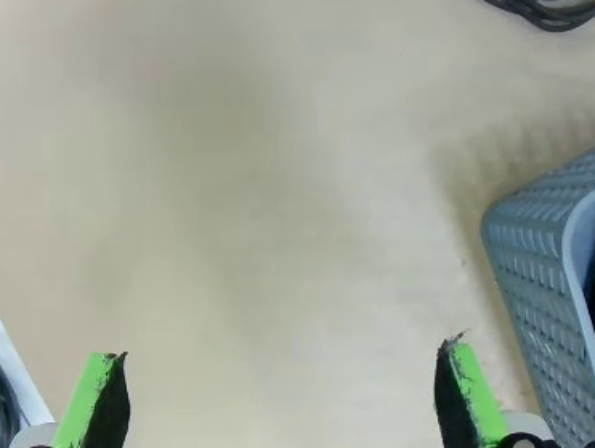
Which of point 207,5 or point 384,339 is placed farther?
point 384,339

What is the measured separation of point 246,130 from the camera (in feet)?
1.08

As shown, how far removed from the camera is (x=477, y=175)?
13.34 inches

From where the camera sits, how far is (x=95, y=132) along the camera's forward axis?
0.33 meters

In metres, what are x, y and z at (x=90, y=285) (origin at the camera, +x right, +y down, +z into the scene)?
(-0.124, 0.037, 0.334)

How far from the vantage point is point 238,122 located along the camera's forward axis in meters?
0.33

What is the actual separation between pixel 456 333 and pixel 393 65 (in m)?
0.17

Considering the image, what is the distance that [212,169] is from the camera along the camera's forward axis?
331 millimetres

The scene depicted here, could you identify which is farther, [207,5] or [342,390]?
[342,390]

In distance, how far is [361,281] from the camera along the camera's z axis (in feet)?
1.12

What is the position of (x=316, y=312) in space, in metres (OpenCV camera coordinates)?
(0.012, 0.052, 0.341)

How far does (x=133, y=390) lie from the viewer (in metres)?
0.34

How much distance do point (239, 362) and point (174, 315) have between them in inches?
1.90

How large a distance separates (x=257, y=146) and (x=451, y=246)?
5.11 inches

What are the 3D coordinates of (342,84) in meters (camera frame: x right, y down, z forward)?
(0.026, -0.081, 0.330)

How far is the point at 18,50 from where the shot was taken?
319 millimetres

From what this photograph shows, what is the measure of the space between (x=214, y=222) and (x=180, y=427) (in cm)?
13.1

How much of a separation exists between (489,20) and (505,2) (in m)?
0.02

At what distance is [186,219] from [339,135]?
0.330 feet

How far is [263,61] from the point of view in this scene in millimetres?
327
